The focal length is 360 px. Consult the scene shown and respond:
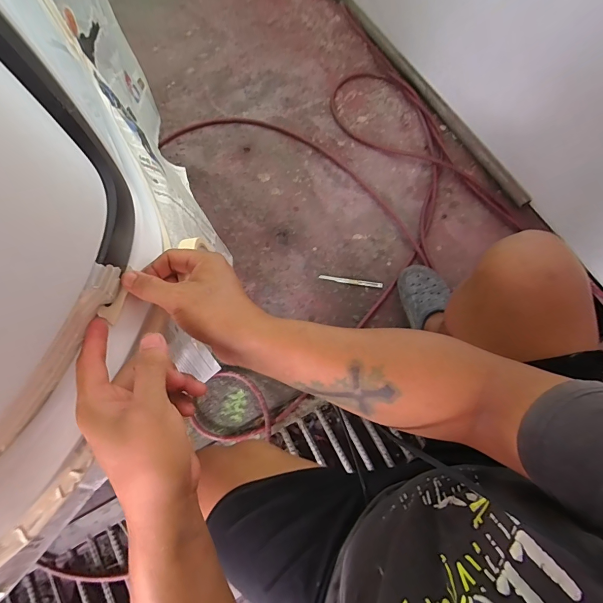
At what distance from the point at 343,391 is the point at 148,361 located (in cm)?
16.8

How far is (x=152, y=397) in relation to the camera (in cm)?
25.1

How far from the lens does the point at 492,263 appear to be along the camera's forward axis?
0.430 m

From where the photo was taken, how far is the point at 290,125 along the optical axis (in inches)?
43.91

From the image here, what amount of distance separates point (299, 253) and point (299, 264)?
3.1 centimetres

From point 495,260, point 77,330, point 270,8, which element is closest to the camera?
point 77,330

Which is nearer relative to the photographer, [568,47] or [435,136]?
[568,47]

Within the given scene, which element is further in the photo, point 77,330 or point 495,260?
point 495,260

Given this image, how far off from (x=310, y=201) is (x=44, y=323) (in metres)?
0.852

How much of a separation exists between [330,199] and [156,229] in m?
0.699

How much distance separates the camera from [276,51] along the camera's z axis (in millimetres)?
1238

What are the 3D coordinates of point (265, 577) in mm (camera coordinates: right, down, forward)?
(-48, 368, 476)

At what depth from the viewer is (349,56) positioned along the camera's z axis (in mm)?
1194

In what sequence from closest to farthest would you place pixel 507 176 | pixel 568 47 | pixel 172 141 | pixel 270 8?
pixel 568 47 < pixel 507 176 < pixel 172 141 < pixel 270 8

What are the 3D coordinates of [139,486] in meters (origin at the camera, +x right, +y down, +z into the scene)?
(-0.110, 0.127, 0.243)

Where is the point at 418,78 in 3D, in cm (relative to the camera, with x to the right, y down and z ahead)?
(36.6, -69.8, 111.4)

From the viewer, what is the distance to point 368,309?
90.4 cm

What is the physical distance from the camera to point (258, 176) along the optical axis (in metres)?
1.048

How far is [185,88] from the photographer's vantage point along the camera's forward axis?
1.181 m

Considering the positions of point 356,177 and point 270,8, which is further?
point 270,8

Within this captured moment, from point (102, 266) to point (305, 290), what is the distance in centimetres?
66.3

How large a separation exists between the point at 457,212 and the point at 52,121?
95.3 centimetres

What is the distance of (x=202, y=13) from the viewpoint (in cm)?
138.1
